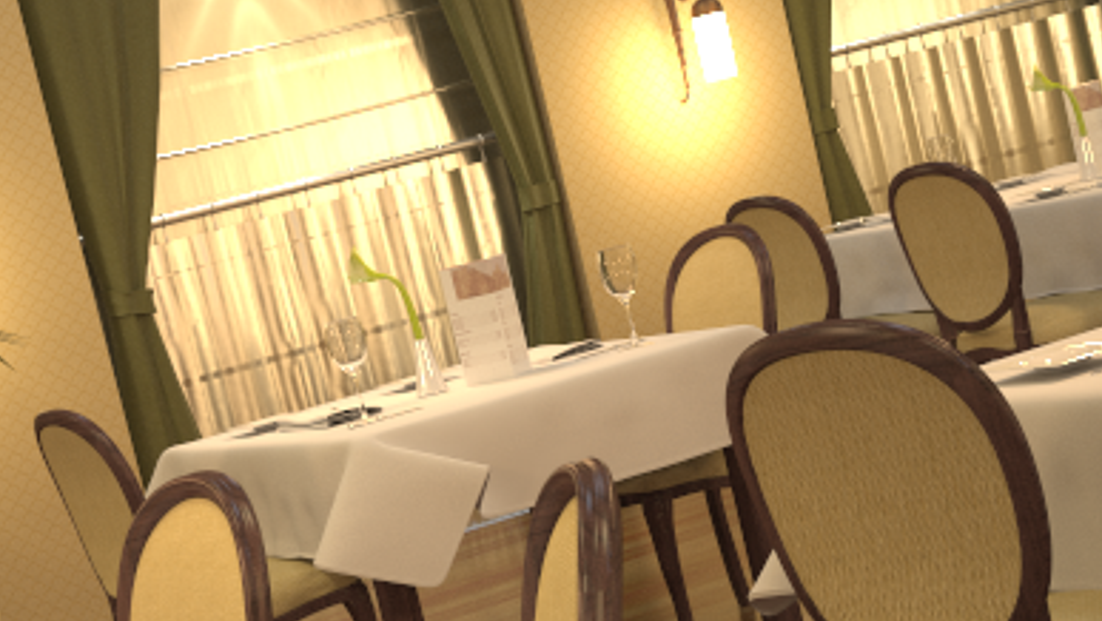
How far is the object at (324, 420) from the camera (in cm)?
576.4
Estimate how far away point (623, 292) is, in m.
5.625
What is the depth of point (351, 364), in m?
5.514
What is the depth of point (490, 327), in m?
5.696
